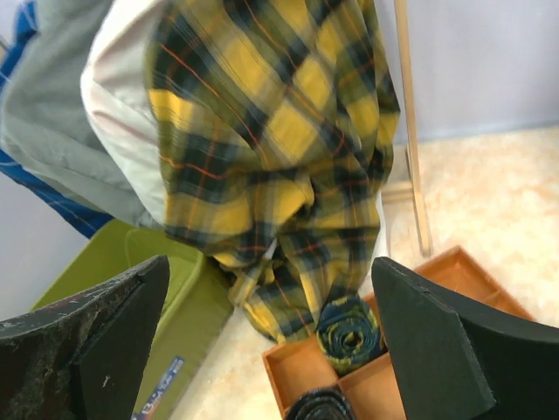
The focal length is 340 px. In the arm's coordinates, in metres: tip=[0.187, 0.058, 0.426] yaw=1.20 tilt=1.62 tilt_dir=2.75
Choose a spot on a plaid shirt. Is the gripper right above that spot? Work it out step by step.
Plaid shirt: pixel (272, 141)
Where the gripper would land: below the picture
Offset right in the picture ≈ -0.035 m
Offset up in the picture ≈ 0.228 m
Picture right, in the arm's axes = (cos(yaw), sin(yaw)) = (cos(1.20), sin(1.20)) = (0.362, 0.932)
Picture up, in the arm's axes = (-sin(yaw), cos(yaw)) = (-0.932, 0.362)
Move = offset right · picture right + offset up · picture up = -0.035 · (0.362, 0.932) + 0.228 · (-0.932, 0.362) = (-0.225, 0.050) m
Goal = tip + move = (0.187, 0.058) + (-0.225, 0.050) = (-0.038, 0.108) m
Distance to move = √((-0.225)² + 0.050²) = 0.230 m
Lined up (within 0.02 m)? 0.230 ≥ 0.02, so no
